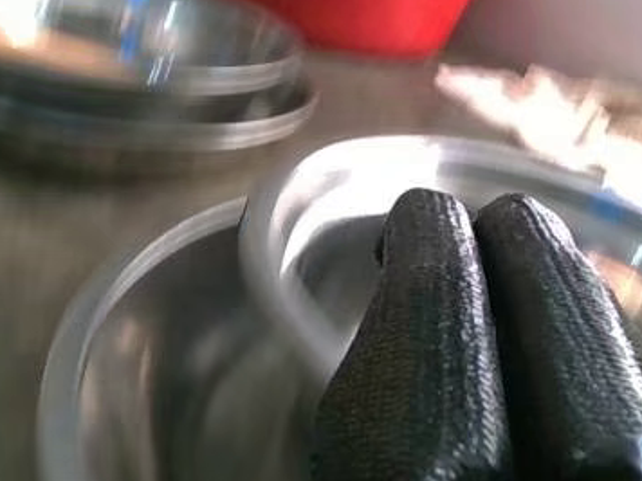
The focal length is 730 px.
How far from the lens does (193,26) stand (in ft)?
1.11

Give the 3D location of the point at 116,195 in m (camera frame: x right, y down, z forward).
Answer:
(-0.071, -0.017, 0.270)

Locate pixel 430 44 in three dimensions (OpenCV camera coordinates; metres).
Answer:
(0.084, -0.152, 0.548)

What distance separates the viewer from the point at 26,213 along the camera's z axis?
0.820 feet

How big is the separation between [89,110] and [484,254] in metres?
0.19

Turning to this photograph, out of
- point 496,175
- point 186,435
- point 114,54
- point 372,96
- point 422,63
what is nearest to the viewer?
point 186,435

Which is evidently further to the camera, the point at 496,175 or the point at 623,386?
the point at 496,175

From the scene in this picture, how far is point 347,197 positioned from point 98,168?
0.11 metres

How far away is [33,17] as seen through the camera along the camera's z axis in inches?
12.67

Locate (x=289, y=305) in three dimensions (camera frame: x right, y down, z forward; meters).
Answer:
(-0.005, 0.011, 0.136)

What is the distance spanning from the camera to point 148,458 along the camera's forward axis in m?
0.16

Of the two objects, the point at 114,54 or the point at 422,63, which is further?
the point at 422,63

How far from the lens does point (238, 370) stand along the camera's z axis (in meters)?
0.19

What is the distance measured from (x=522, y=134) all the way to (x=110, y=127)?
286mm

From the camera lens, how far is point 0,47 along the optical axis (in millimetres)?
229

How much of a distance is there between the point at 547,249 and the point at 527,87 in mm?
499

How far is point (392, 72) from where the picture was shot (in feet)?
1.70

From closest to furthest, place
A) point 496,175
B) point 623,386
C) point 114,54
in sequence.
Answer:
1. point 623,386
2. point 496,175
3. point 114,54

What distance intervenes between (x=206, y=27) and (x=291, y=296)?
0.750 ft

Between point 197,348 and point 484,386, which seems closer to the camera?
point 484,386

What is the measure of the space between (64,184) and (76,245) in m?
0.04

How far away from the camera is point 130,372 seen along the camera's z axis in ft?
0.54

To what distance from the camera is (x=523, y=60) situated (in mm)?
629
